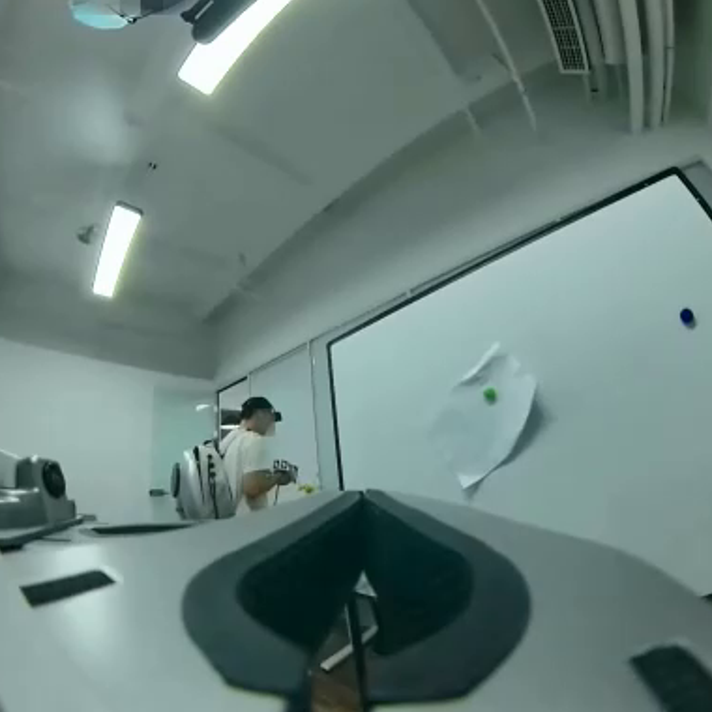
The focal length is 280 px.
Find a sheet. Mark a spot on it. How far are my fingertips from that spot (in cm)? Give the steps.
Where the fingertips would meet: at (347, 482), depth ~ 10.7 cm
Sheet: at (497, 418), depth ~ 62.0 cm
Ahead = object depth - fingertip depth = 62.0 - 10.7 = 51.3 cm
Right of the fingertips ~ 31.9 cm
Down from the fingertips ~ 11.0 cm
Total distance = sqrt(ahead**2 + right**2 + down**2) = sqrt(51.3**2 + 31.9**2 + 11.0**2) = 61.4 cm
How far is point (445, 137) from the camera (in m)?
1.943
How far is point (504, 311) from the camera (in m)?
0.659
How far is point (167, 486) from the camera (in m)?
2.770
